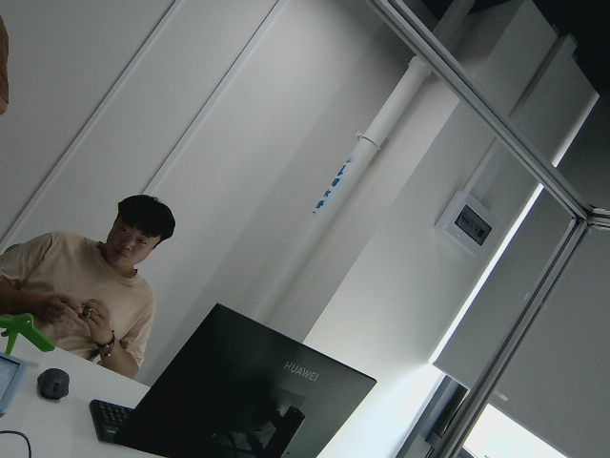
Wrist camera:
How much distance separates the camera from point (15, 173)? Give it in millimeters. About 2209 millimeters.
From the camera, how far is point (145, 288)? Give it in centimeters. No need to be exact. About 170 centimeters.
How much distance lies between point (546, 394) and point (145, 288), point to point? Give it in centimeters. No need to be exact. About 183 centimeters.
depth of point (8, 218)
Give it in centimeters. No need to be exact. About 223 centimeters.
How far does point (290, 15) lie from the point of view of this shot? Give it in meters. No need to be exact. About 2.57 meters.
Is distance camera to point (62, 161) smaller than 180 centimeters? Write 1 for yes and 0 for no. 0
